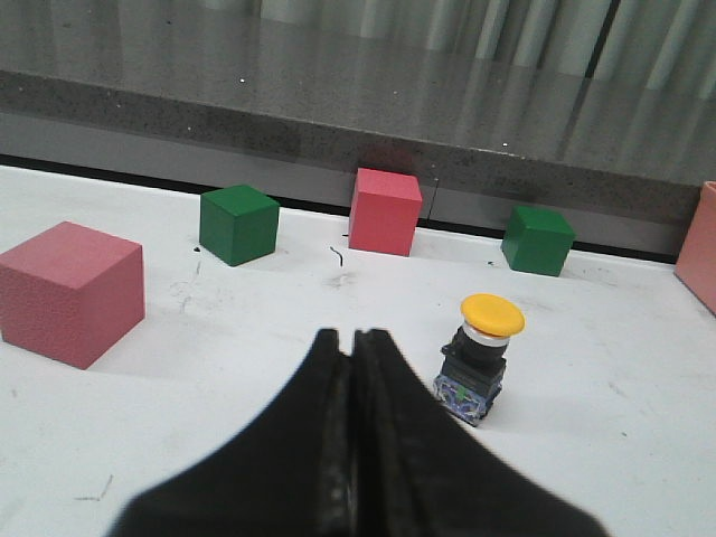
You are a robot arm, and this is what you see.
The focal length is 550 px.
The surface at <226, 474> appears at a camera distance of 0.065 m.
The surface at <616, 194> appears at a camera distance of 0.566 m.
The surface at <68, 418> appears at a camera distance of 0.297 m.
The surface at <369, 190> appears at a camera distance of 0.492 m.
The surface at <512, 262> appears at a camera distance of 0.531 m.
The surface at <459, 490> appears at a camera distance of 0.064 m.
